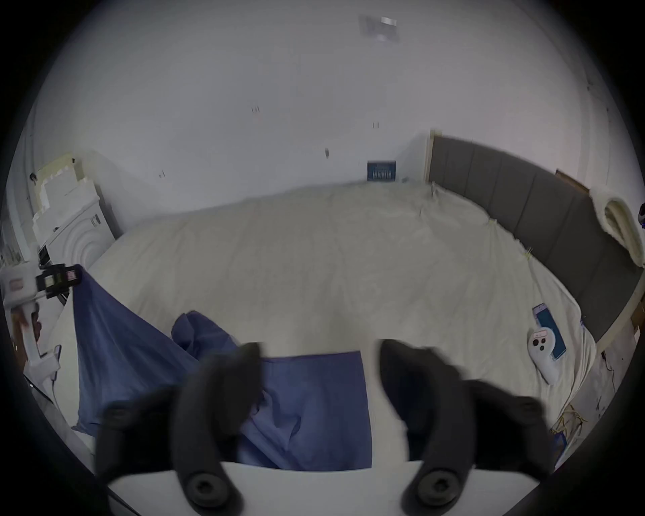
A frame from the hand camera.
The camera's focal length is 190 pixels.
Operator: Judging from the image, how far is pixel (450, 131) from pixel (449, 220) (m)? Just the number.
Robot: 0.805
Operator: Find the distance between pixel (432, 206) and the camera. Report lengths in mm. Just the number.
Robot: 643
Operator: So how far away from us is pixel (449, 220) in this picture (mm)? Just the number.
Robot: 555
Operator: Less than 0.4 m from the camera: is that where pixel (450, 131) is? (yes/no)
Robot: no
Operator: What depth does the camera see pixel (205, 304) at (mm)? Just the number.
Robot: 368
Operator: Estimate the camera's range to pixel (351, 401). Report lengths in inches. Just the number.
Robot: 8.6
